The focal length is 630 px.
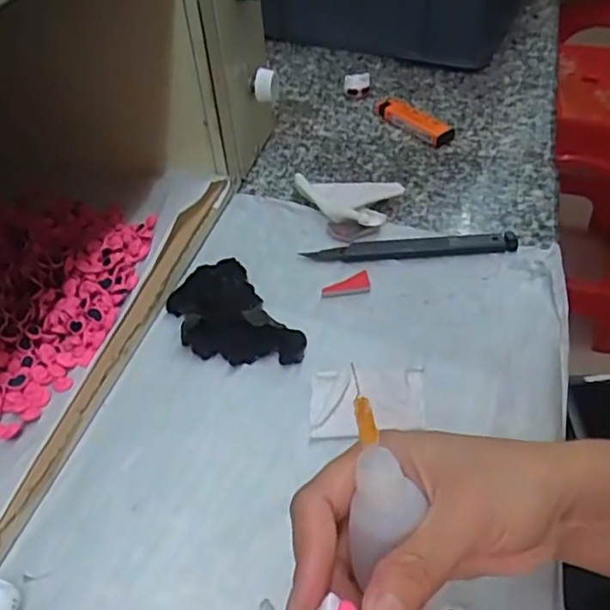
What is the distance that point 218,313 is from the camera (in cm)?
38.9

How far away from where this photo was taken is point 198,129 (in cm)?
46.4

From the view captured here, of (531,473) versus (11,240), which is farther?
(11,240)

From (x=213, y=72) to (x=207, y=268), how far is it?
0.14 m

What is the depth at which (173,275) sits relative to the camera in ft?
1.42

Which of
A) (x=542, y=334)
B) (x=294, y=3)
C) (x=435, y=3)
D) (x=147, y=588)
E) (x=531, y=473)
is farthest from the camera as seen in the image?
(x=294, y=3)

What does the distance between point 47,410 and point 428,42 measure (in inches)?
21.88

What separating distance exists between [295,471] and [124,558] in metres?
0.09

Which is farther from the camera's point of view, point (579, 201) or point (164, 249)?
point (579, 201)

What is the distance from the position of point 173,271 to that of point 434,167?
239mm

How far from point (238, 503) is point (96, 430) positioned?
3.84 inches

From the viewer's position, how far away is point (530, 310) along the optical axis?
0.41 meters

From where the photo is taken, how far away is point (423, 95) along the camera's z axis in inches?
24.24

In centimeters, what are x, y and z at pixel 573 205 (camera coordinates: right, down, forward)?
(71.8, -26.5, 167.8)

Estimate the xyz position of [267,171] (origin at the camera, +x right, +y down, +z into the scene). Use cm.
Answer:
(-3.2, -11.3, 52.9)

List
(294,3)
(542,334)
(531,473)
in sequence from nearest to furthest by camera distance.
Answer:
(531,473), (542,334), (294,3)

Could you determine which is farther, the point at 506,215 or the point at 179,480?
the point at 506,215

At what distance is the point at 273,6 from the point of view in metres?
0.69

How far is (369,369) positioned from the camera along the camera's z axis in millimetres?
370

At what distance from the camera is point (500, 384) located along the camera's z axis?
36.9 centimetres

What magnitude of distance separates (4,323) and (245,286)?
14.9 cm

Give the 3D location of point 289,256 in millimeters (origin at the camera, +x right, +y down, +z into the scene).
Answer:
(-11, -35, 449)

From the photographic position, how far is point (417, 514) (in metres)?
0.21
